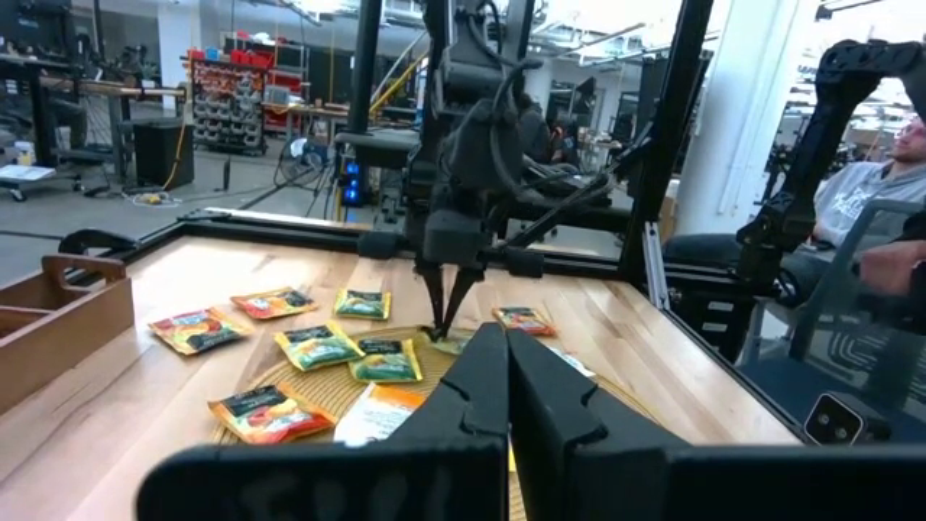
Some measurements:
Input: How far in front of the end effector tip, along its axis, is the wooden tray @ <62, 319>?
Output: 24.5 centimeters
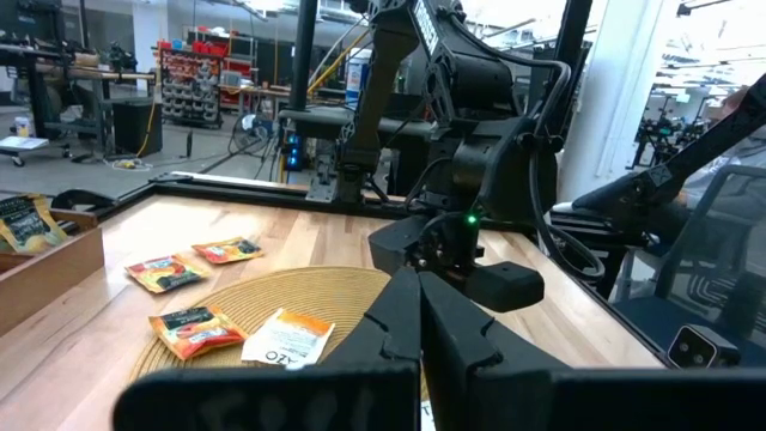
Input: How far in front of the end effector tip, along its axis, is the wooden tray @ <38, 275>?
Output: 22.8 centimeters
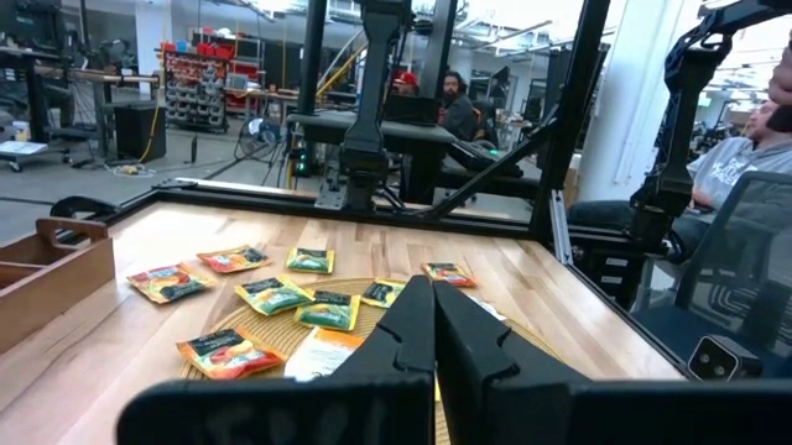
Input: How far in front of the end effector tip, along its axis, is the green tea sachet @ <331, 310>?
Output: 28.7 centimeters
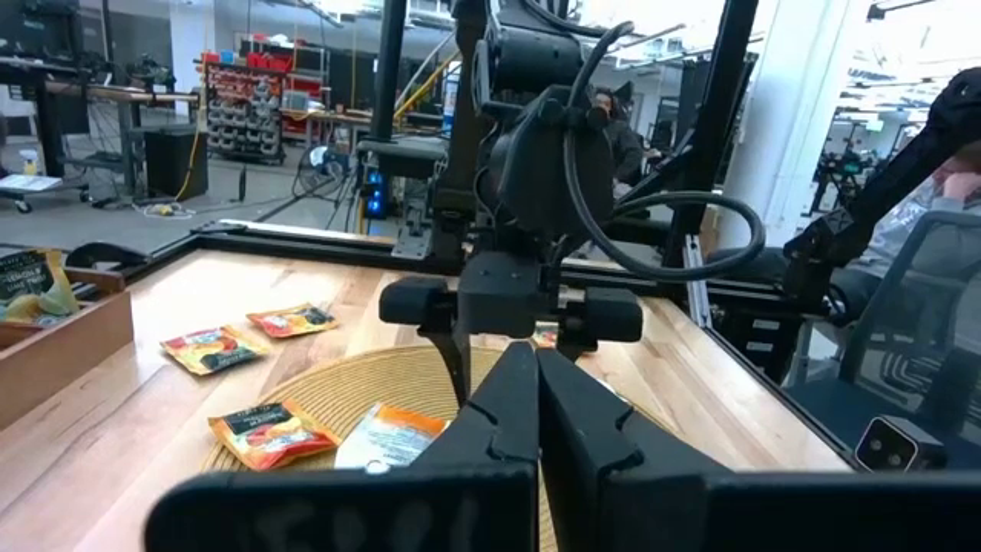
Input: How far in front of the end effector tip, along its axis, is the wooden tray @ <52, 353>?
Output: 23.1 centimeters
